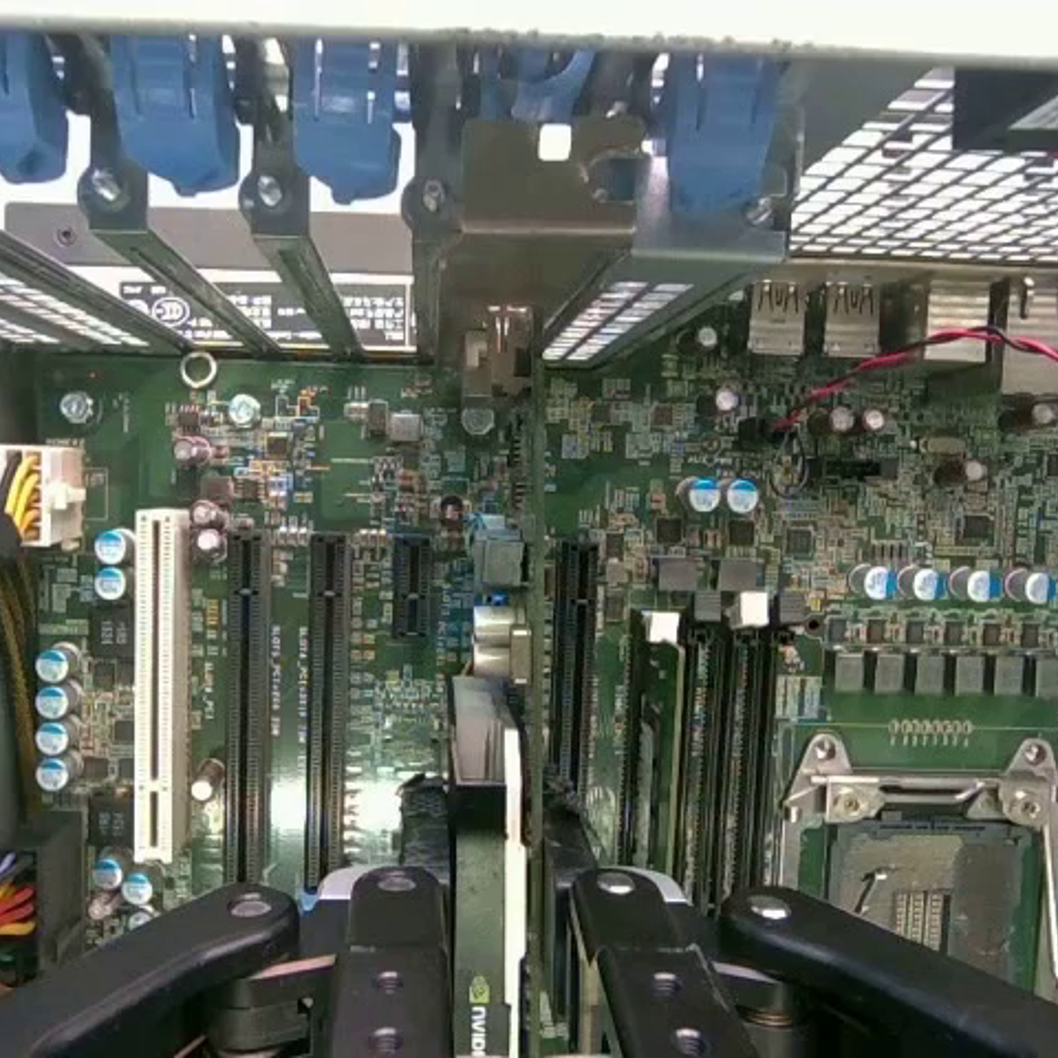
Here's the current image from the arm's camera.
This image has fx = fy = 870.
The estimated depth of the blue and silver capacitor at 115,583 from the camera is 21.2 cm.
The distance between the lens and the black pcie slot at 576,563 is 21.7 cm.
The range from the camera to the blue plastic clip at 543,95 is 10.0 cm.
